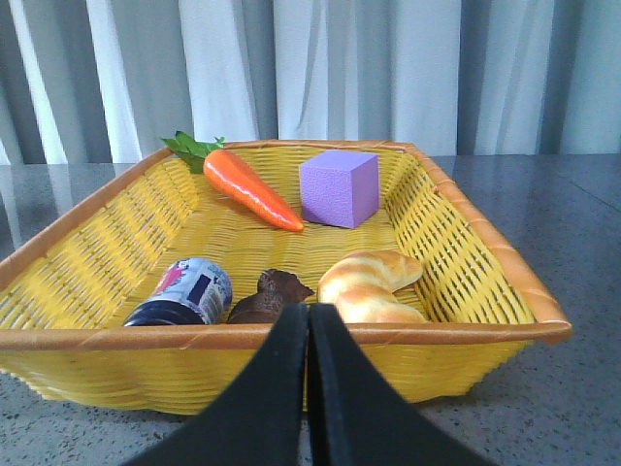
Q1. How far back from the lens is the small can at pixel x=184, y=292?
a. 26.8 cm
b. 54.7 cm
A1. a

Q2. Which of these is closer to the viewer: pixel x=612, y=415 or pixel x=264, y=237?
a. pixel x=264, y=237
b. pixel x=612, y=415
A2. b

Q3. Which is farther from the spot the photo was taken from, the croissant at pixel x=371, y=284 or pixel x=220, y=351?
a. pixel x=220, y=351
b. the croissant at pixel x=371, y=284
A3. b

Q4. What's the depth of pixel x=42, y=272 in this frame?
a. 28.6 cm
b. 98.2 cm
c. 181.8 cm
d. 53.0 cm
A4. a

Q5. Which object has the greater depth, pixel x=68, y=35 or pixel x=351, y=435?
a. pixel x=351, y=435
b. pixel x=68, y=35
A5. b

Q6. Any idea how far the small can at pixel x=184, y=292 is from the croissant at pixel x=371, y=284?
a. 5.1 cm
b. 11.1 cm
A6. b

